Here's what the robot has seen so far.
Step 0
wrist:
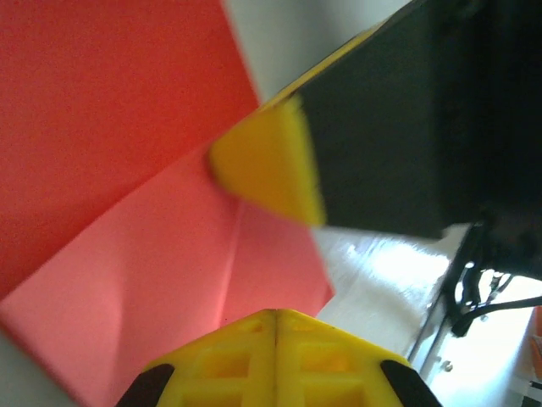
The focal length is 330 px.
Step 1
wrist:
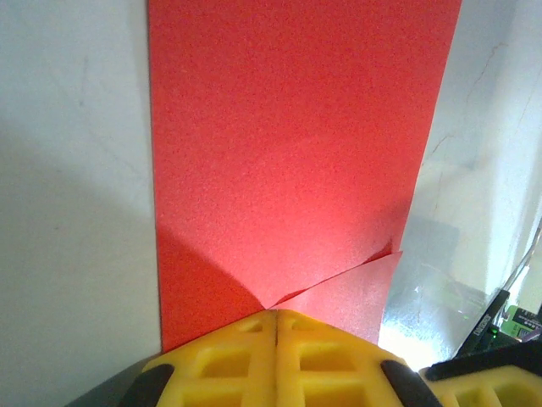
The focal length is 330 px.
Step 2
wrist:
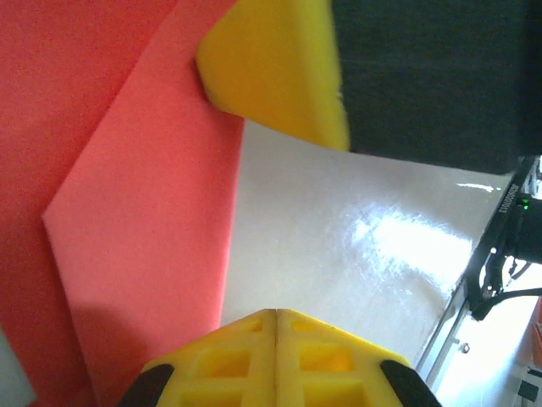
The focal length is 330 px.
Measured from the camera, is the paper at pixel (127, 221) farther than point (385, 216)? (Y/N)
N

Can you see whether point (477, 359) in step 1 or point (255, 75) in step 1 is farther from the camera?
point (477, 359) in step 1

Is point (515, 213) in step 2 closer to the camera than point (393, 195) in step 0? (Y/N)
N

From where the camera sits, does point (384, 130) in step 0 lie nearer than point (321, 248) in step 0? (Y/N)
Y

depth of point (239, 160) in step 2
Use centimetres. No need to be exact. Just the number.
10

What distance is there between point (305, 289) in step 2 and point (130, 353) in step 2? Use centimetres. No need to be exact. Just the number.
7

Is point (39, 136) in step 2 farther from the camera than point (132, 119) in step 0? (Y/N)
N

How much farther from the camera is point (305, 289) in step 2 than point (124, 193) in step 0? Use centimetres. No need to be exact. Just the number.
4

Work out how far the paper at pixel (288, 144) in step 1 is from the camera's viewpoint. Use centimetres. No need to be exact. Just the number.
8

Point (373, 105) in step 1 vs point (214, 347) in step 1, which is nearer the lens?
point (214, 347) in step 1

